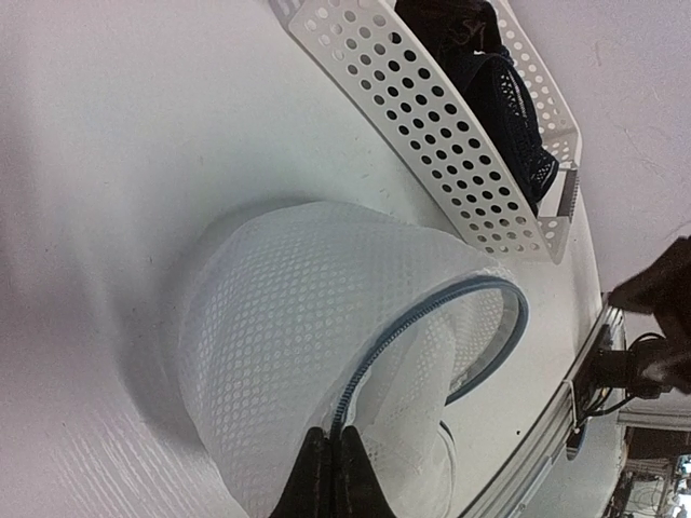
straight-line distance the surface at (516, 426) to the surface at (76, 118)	488mm
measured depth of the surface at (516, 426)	358mm
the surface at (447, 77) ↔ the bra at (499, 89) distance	37mm
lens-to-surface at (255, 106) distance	223mm
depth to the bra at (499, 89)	214mm
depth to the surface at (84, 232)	160mm
